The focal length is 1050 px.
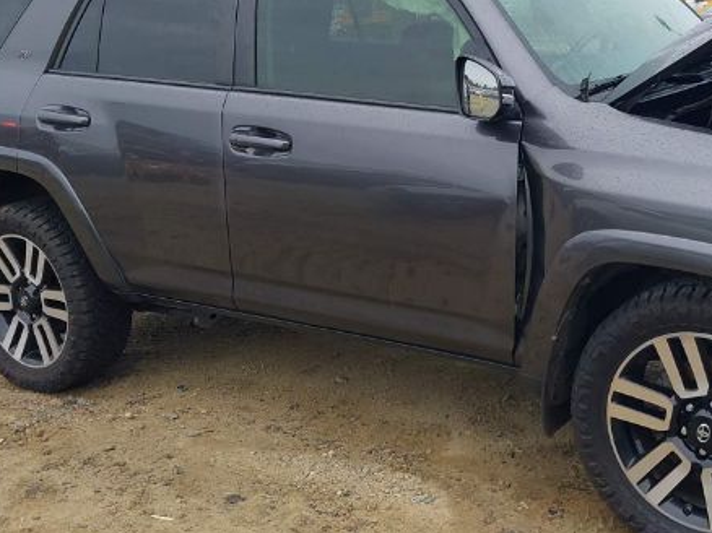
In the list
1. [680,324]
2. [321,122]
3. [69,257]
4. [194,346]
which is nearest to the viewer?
[680,324]

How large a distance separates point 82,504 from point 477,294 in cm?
156

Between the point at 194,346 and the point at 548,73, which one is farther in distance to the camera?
the point at 194,346

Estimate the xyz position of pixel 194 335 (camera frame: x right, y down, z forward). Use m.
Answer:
(-0.79, 0.34, 5.40)

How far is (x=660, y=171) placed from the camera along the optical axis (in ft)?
9.74

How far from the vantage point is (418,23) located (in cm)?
351

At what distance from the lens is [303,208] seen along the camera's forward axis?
12.0 ft

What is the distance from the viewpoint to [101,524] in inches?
144

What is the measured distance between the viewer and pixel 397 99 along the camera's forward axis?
3510 millimetres

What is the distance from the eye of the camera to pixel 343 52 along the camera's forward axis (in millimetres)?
3656

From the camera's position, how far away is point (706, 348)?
298cm

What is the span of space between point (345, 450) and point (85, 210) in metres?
1.40

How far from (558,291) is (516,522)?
32.0 inches

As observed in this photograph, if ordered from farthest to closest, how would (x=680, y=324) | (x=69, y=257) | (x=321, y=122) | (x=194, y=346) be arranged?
(x=194, y=346), (x=69, y=257), (x=321, y=122), (x=680, y=324)

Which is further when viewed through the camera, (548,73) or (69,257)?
(69,257)

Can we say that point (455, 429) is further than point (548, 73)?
Yes

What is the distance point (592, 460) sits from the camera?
3.24 m

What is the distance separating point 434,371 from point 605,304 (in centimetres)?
150

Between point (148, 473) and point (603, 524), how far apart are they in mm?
1653

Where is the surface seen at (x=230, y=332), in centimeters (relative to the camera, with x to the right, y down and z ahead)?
(-62, 32, 541)

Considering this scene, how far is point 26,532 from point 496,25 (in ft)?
7.41

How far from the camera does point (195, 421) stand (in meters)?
4.41

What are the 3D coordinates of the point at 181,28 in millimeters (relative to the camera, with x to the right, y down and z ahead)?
(-667, -913, 4058)
